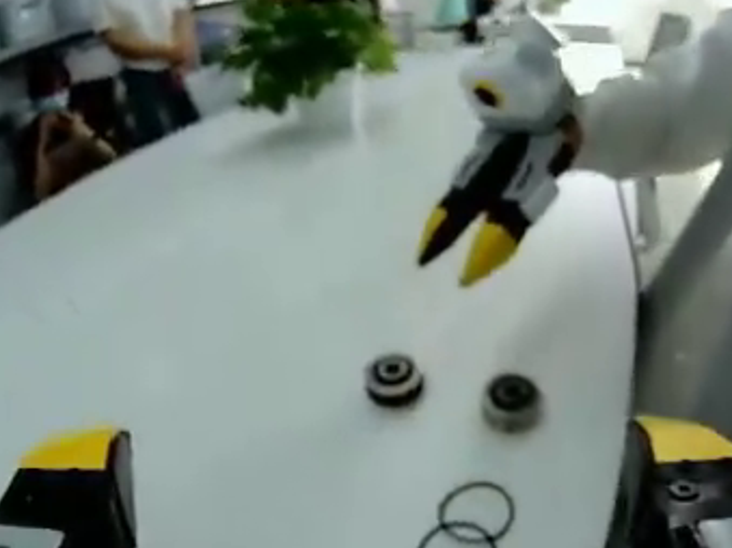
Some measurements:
How far does the spot at (633, 203) lie from the point of view of this shot?
Options: 0.87 m | 0.50 m
-> 0.50 m
For this image, determine the depth of the potted plant @ (312, 48).
Options: 0.78 m | 0.43 m
-> 0.78 m
Compute the depth of the spot at (633, 247) in camera coordinates.
Options: 0.42 m | 0.84 m
-> 0.42 m
How far away does the spot at (180, 156) sit from the point where this was shot?
Options: 0.98 m | 1.43 m
-> 0.98 m
